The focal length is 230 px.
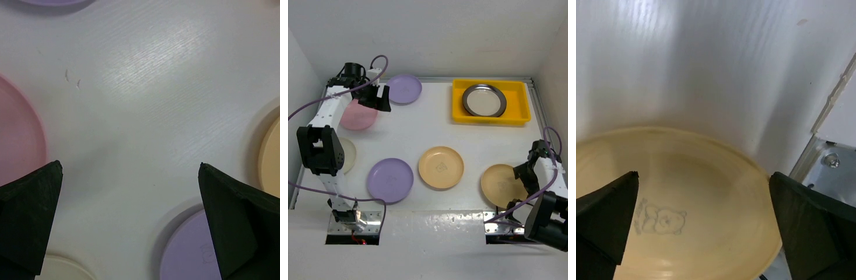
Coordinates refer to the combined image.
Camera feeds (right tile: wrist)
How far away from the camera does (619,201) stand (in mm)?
113

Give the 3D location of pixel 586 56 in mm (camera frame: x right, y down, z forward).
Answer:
(-73, -47, 125)

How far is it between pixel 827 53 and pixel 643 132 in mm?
128

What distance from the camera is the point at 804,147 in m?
0.18

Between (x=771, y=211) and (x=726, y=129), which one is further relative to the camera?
(x=771, y=211)

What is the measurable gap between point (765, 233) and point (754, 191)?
0.04 m

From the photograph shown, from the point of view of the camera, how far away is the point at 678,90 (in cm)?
14.4

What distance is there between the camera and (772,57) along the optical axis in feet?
0.46

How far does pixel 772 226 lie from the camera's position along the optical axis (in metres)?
0.19

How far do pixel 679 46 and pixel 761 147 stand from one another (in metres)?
0.09

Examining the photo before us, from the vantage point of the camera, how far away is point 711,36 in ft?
0.43

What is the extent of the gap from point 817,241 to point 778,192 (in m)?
0.05

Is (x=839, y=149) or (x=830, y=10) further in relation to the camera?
(x=839, y=149)

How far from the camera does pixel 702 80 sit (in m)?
0.14

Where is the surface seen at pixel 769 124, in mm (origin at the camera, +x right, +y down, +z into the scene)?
(38, -11, 167)

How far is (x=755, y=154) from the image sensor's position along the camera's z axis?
17.9cm

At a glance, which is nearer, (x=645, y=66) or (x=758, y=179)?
(x=645, y=66)

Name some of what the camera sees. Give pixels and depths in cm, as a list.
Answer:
- tan plate [691,204]: 18.8 cm
- metal mounting plate [850,169]: 15.7 cm
